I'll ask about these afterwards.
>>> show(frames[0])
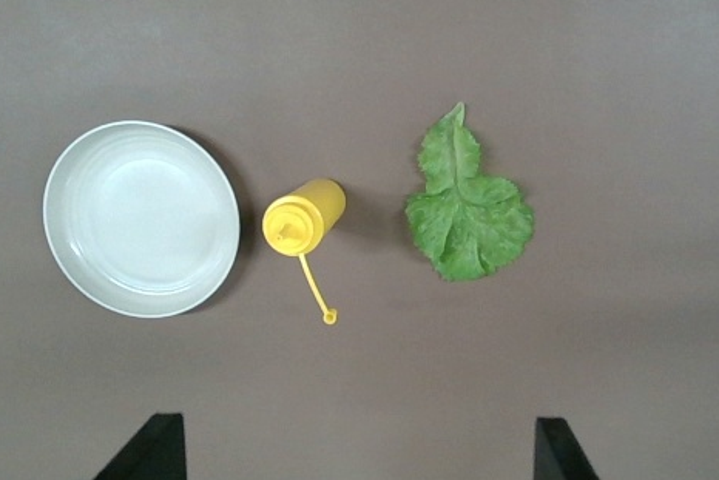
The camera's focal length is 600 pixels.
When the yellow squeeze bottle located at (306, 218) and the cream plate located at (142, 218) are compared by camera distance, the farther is the cream plate.
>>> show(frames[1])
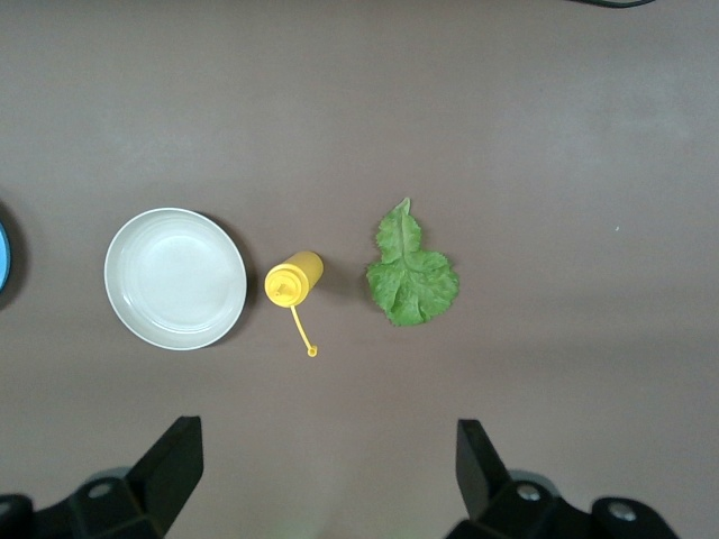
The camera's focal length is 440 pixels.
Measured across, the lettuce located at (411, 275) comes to 4 inches.
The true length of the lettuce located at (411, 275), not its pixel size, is 6 inches.
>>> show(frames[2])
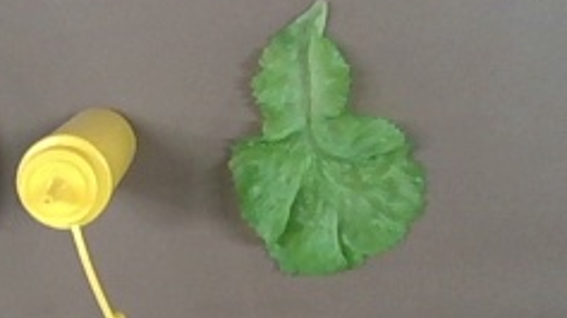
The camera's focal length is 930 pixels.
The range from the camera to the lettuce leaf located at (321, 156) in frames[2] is 23 inches.
